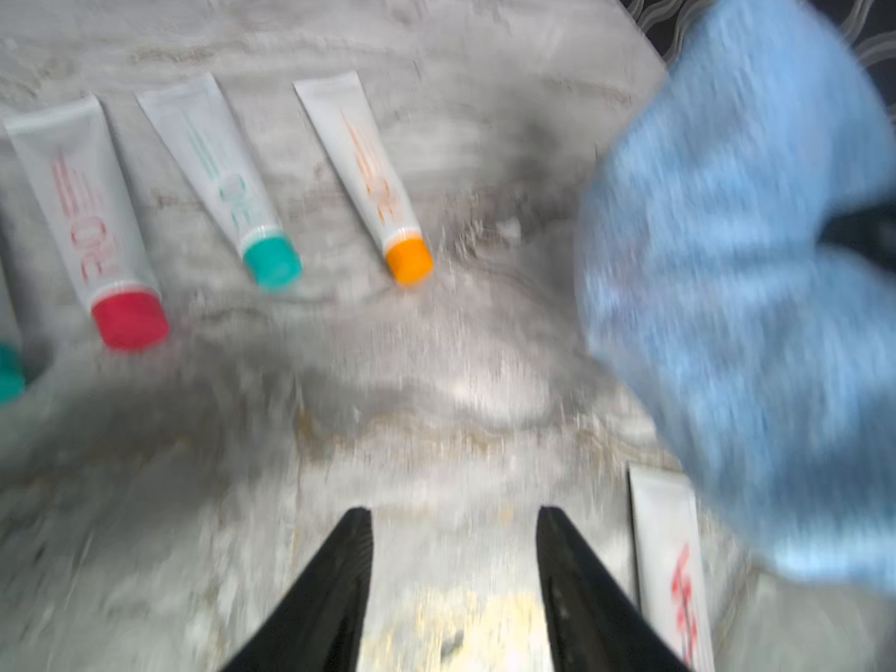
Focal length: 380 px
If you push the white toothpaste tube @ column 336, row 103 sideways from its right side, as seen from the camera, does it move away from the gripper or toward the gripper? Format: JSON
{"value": "away from the gripper"}

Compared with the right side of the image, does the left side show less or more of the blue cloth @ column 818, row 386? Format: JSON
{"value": "less"}

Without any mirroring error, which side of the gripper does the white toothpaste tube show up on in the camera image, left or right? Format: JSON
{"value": "left"}

